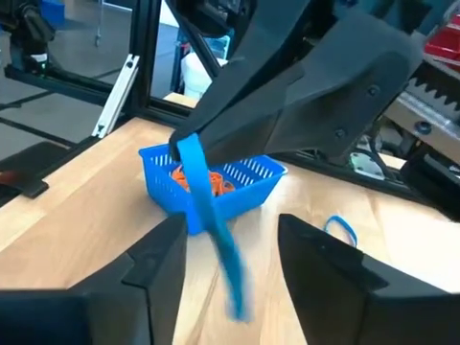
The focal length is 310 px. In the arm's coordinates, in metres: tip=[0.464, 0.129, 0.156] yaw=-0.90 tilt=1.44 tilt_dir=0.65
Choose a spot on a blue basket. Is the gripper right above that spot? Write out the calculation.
Blue basket: pixel (244, 172)
Spot straight below the gripper: below the image
Gap right in the image ≈ 0.062 m
Gap up in the image ≈ 0.275 m
Image right, in the arm's axes = (cos(yaw), sin(yaw)) = (cos(-0.90), sin(-0.90)) = (0.622, -0.783)
Image up, in the arm's axes = (-sin(yaw), cos(yaw)) = (0.783, 0.622)
Move = gap right × image right + gap up × image up = 0.062 × (0.622, -0.783) + 0.275 × (0.783, 0.622) = (0.254, 0.123) m
Target = tip + move = (0.464, 0.129) + (0.254, 0.123) = (0.718, 0.252) m
Length of the move = √(0.254² + 0.123²) = 0.282 m
Lined up (within 0.02 m)? 0.282 ≥ 0.02, so no
